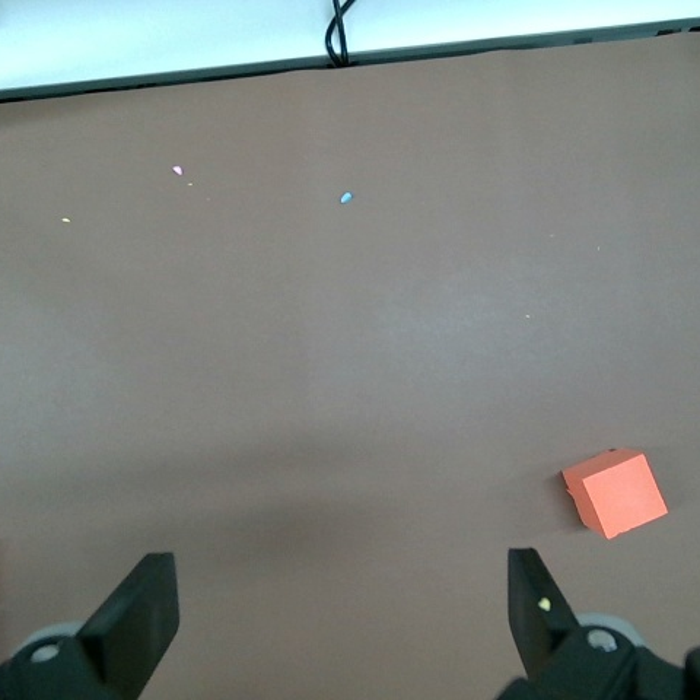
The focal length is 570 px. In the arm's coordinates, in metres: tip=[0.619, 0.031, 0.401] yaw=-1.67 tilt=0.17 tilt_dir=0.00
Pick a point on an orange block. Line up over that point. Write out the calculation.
Orange block: pixel (613, 487)
Going straight down, the gripper lands at: (374, 434)
Offset right in the image ≈ 0.216 m
Offset up in the image ≈ -0.047 m
Image right, in the arm's axes = (cos(yaw), sin(yaw)) = (cos(-1.67), sin(-1.67)) = (-0.099, -0.995)
Image up, in the arm's axes = (-sin(yaw), cos(yaw)) = (0.995, -0.099)
Move = offset right * image right + offset up * image up = 0.216 * (-0.099, -0.995) + (-0.047) * (0.995, -0.099) = (-0.068, -0.210) m
New position = tip + move = (0.619, 0.031) + (-0.068, -0.210) = (0.551, -0.179) m
Distance to move = sqrt((-0.068)^2 + (-0.210)^2) = 0.221 m
Lined up to begin with (within 0.02 m)? 0.221 >= 0.02, so no
